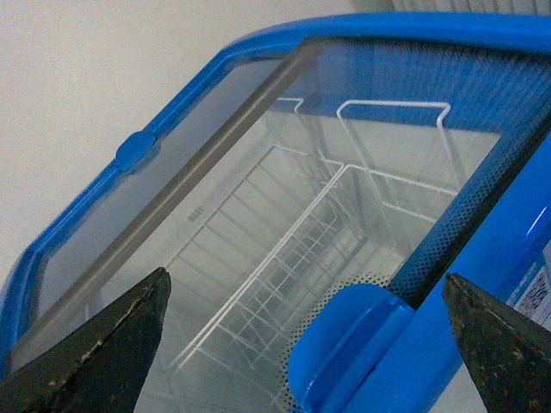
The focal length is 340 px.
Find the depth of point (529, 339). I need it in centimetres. 7.3 centimetres
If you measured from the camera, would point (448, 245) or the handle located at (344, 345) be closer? the handle located at (344, 345)
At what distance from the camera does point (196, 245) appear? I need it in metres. 0.673 metres
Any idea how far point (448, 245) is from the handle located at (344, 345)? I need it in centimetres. 8.4 centimetres
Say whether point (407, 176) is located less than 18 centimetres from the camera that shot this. no
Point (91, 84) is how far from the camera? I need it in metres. 0.579 metres
